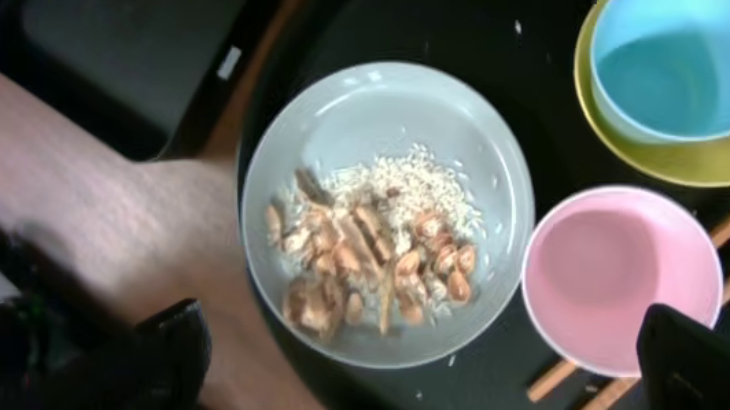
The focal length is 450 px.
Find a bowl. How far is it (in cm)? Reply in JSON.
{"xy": [636, 231], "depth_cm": 22.3}
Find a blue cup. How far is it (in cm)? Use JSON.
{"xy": [697, 41], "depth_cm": 23.1}
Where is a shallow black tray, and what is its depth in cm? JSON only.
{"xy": [404, 6], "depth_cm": 31.1}
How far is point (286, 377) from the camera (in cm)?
30.3
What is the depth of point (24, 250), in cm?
36.9
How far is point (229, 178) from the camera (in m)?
0.33
